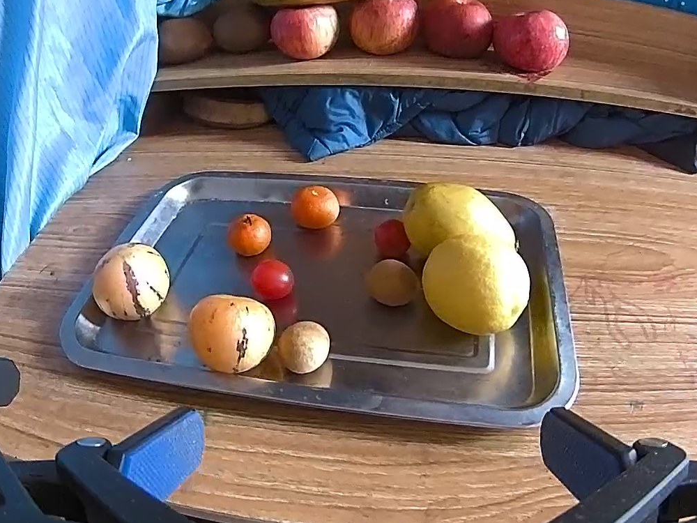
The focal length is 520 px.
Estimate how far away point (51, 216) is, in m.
0.39
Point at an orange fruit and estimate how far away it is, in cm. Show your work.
Pixel: (230, 332)
Edges: (187, 328), (274, 341)
Span in the image = √((274 - 187)² + (341 - 328)²) = 88 px
Actual span ≈ 4.5 cm
Depth = focal length · actual span / span in the image = 520 · 4.5 / 88 = 26.6 cm
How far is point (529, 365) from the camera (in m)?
0.28
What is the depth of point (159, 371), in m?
0.26
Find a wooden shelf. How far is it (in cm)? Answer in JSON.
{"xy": [645, 78], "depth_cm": 43.6}
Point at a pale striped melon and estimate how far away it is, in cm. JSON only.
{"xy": [130, 280], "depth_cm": 28.1}
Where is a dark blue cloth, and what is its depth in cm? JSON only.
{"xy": [470, 123], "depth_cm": 45.3}
